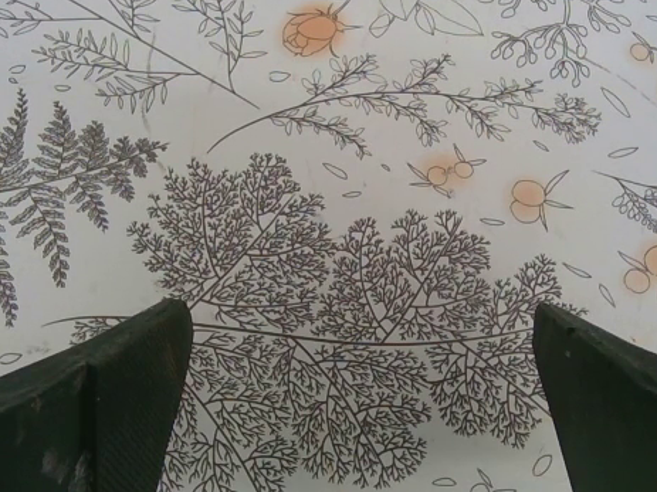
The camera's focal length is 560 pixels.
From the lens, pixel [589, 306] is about 0.171 m away.
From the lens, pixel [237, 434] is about 0.163 m away.
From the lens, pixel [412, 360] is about 0.167 m away.
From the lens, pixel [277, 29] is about 0.194 m away.
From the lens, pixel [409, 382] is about 0.166 m away.
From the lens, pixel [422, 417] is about 0.163 m away.
